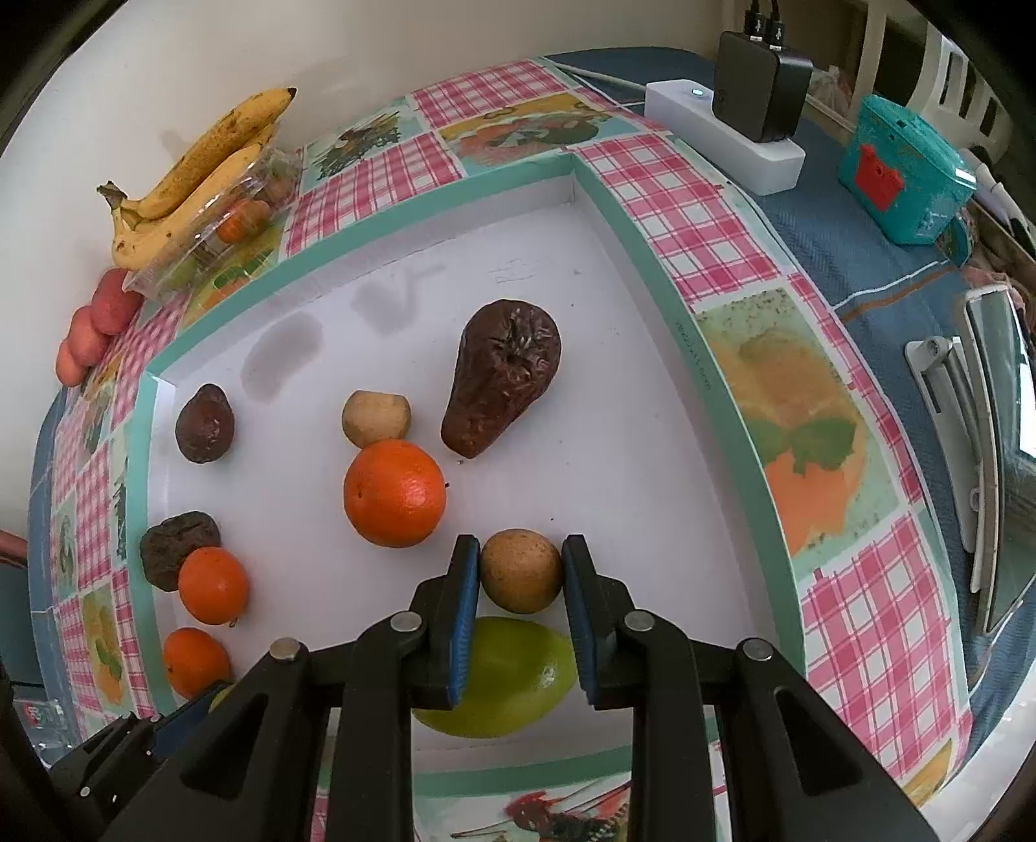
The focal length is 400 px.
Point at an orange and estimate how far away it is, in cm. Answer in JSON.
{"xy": [395, 493], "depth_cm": 11.4}
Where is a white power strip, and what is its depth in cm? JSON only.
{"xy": [732, 136], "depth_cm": 15.1}
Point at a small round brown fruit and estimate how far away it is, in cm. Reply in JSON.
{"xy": [522, 574], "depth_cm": 10.8}
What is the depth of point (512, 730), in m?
0.092
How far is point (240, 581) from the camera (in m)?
0.135
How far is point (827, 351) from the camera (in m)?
0.133
